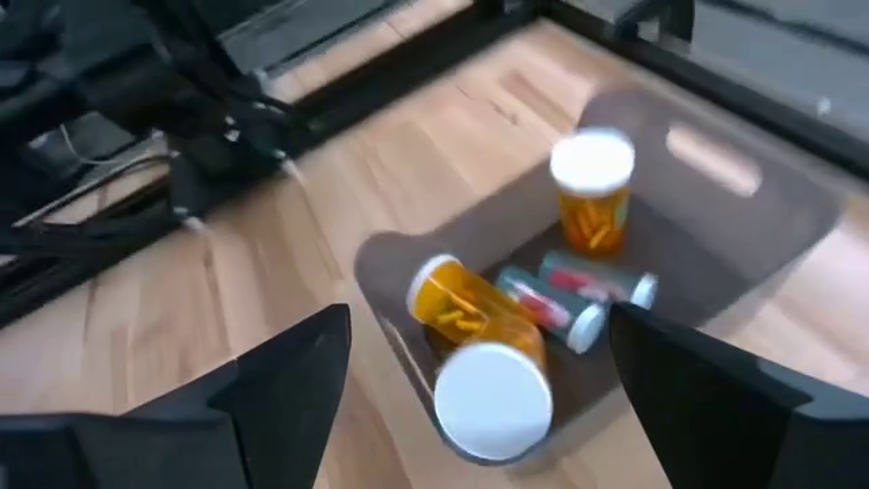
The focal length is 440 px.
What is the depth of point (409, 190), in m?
0.38
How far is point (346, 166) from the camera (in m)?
0.42
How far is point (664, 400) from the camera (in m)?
0.08
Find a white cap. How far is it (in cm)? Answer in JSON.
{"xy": [493, 394], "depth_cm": 16.4}
